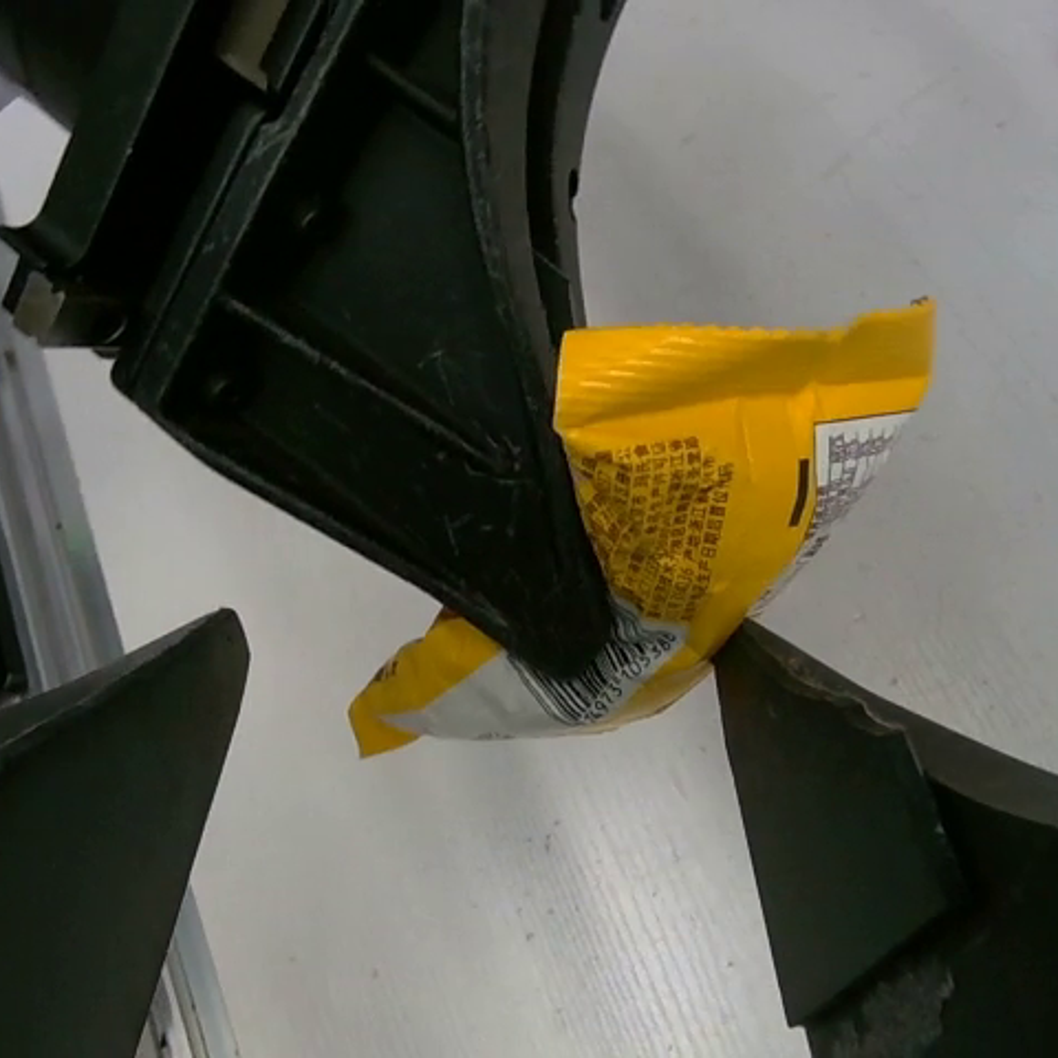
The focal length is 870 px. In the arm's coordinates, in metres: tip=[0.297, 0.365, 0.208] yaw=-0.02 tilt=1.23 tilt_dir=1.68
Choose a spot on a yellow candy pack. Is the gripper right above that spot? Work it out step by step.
Yellow candy pack: at (721, 446)
Spot straight below the gripper: (477, 638)
Error right in the picture ≈ 0.047 m
Error up in the picture ≈ 0.013 m
Picture right, in the arm's axes = (cos(yaw), sin(yaw)) = (cos(-0.02), sin(-0.02)) = (1.000, -0.020)
Picture up, in the arm's axes = (-sin(yaw), cos(yaw)) = (0.020, 1.000)
Move = error right × picture right + error up × picture up = 0.047 × (1.000, -0.020) + 0.013 × (0.020, 1.000) = (0.047, 0.012) m
Goal = tip + move = (0.297, 0.365) + (0.047, 0.012) = (0.344, 0.377) m
Length of the move = √(0.047² + 0.012²) = 0.049 m
Lined up (within 0.02 m)? 0.049 ≥ 0.02, so no
